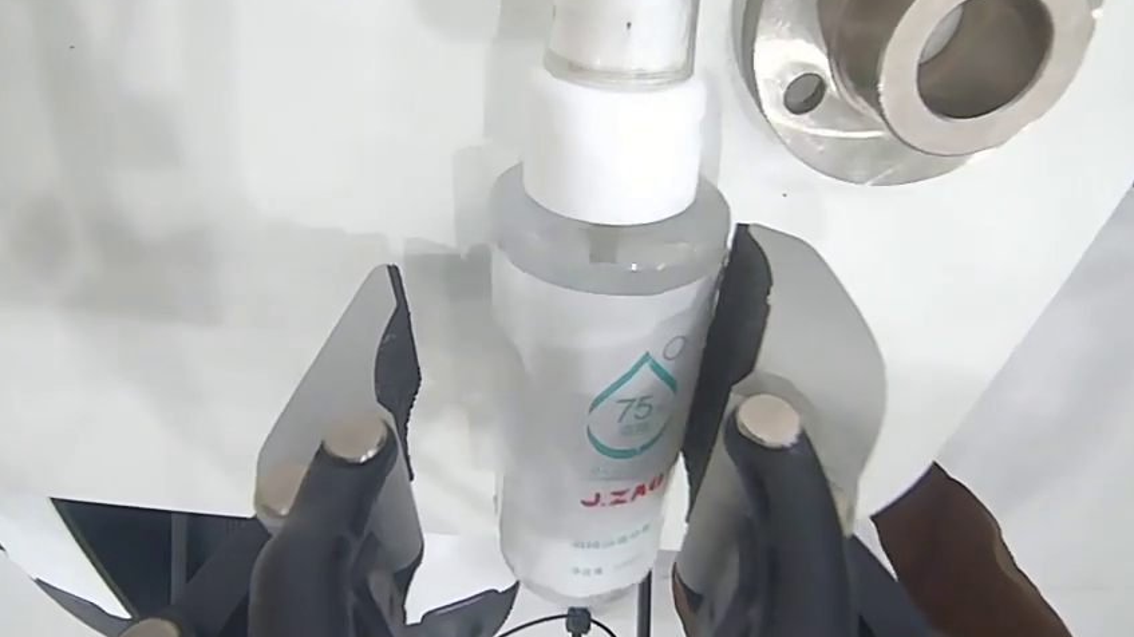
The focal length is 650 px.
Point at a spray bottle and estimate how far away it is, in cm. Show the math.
Position in the image: (609, 229)
Edge pixels: (492, 223), (729, 217)
Apparent size = sqrt((729 - 492)**2 + (223 - 217)**2) = 237 px
Physical size ~ 3.6 cm
Distance = focal length * physical size / apparent size = 650 * 3.6 / 237 = 9.9 cm
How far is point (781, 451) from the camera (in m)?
0.081
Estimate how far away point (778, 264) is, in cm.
10.4
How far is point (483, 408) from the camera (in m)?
0.160
